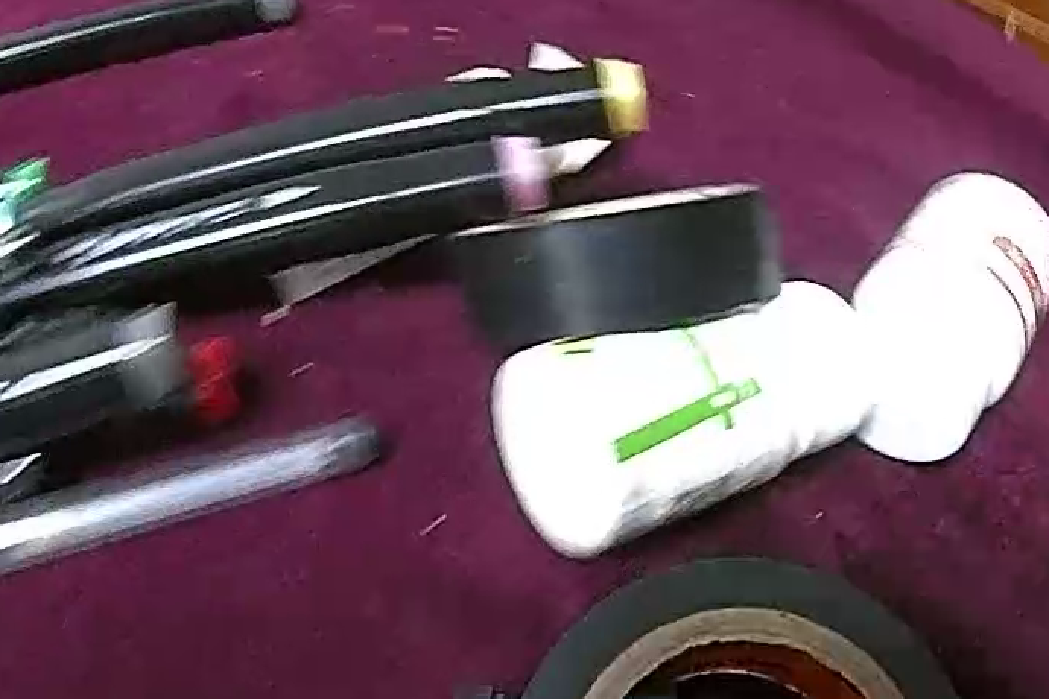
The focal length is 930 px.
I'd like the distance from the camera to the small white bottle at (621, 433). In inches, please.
5.5in.
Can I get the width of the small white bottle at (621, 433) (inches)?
1.2in.
